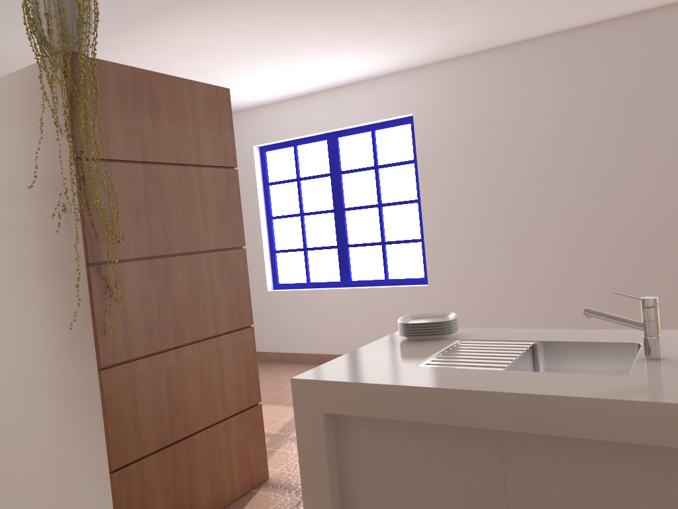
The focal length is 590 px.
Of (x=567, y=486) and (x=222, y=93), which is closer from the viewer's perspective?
(x=567, y=486)

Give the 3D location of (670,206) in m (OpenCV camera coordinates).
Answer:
(2.22, -0.32, 3.93)

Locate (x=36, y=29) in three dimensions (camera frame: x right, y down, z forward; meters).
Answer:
(-1.13, -0.83, 2.18)

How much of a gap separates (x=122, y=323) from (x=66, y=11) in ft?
3.89

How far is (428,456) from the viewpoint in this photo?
1.64m

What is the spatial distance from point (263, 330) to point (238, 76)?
2.52 m

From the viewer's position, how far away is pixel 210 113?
282 centimetres

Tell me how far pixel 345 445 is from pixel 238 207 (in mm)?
1517

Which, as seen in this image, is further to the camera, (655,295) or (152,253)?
(655,295)

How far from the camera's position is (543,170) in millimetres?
4339

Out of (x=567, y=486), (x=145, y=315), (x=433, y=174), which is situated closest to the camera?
(x=567, y=486)

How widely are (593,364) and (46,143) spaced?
216cm

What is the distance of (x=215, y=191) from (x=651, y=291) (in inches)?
120

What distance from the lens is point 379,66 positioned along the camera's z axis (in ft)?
15.2

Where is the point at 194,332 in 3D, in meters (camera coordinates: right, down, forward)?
(-0.65, 0.35, 2.65)

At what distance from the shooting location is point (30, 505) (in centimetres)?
258

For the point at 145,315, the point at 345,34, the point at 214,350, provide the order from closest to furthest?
the point at 145,315 < the point at 214,350 < the point at 345,34

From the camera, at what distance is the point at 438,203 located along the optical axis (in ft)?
15.7

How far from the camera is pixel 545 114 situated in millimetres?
4301

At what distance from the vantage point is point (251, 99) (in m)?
5.34

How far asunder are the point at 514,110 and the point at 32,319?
3529 mm

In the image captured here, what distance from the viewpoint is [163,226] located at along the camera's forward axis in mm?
2532

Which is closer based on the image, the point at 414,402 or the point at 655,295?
the point at 414,402
